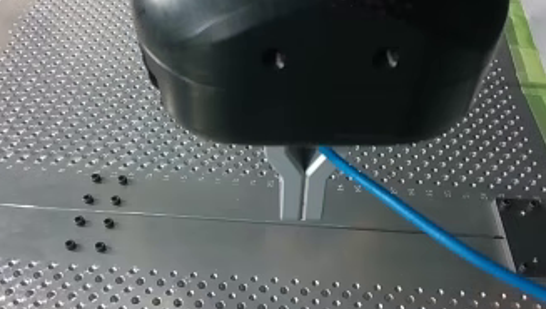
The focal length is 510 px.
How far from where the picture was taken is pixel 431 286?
1.615 ft

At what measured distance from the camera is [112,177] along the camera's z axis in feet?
1.882

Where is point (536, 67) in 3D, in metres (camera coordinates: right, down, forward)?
(0.376, -0.123, 0.742)

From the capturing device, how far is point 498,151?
62.3 centimetres

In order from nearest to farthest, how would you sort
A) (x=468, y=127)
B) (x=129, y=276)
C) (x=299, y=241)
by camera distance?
(x=129, y=276) → (x=299, y=241) → (x=468, y=127)

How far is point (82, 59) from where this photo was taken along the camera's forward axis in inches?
28.54

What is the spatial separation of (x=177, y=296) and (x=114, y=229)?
0.350ft

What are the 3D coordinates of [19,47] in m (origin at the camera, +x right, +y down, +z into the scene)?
(-0.366, -0.154, 0.738)

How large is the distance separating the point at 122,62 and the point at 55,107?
0.118 m

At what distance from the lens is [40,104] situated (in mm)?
657

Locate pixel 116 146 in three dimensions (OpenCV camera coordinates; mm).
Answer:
(-189, -10, 609)

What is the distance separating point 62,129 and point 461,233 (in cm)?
48.1

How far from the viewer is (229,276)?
49.1 cm

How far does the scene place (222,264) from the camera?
1.639 feet

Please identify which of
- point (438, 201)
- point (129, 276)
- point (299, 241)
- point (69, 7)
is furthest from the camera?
point (69, 7)

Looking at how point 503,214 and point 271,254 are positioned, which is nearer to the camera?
point 271,254

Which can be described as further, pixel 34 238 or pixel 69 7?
pixel 69 7

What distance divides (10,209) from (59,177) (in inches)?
2.37

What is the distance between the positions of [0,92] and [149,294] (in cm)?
37.7

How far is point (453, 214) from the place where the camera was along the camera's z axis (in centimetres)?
55.4

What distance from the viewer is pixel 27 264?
49.3cm

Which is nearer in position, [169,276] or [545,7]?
[169,276]

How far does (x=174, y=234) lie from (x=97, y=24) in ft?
1.374
